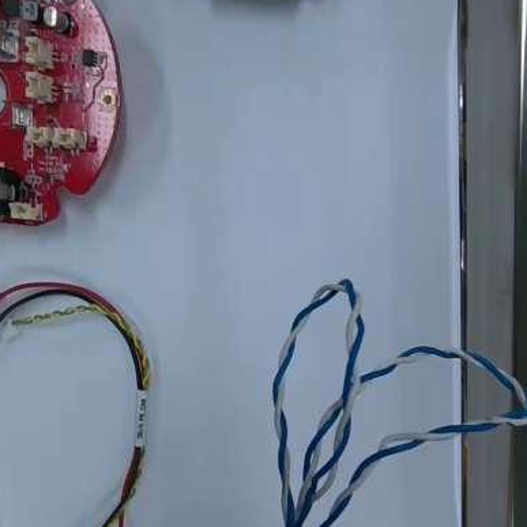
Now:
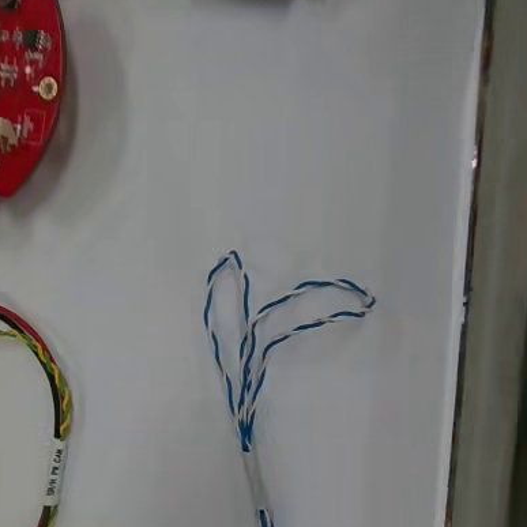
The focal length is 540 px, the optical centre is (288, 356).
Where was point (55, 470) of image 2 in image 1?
[141, 417]
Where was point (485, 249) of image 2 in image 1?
[474, 196]
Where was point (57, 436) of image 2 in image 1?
[141, 388]
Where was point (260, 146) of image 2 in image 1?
[284, 129]
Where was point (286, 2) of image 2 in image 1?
[294, 4]
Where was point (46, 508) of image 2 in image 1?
[137, 449]
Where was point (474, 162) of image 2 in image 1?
[459, 126]
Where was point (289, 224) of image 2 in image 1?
[314, 191]
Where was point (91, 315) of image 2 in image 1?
[157, 284]
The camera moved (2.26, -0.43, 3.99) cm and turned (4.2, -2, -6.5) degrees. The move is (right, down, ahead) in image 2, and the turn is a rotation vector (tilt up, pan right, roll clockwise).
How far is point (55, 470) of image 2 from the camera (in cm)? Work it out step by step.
Same point in image 1: (141, 417)
Lens distortion: small
With the camera's turn undone = (141, 417) rotated by (-4.2, 2, 6.5) degrees = (152, 441)
Disparity in x = 152 - 55 = 97 px
Pixels from centre = 152 - 288 = -136 px
Depth = (focal length × move right - pixels from centre × move ahead) / disparity = (540 × 2.26 - (-136) × 3.99) / 97 = (1220.4 - (-542.64)) / 97 = 1763.04 / 97 = 18.2 cm
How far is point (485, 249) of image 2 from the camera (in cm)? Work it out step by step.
Same point in image 1: (474, 196)
Lens distortion: small
With the camera's turn undone = (474, 196) rotated by (-4.2, 2, 6.5) degrees = (507, 259)
Disparity in x = 507 - 485 = 22 px
Pixels from centre = 507 - 288 = 219 px
Depth = (focal length × move right - pixels from centre × move ahead) / disparity = (540 × 2.26 - 219 × 3.99) / 22 = (1220.4 - 873.81) / 22 = 346.59 / 22 = 15.8 cm
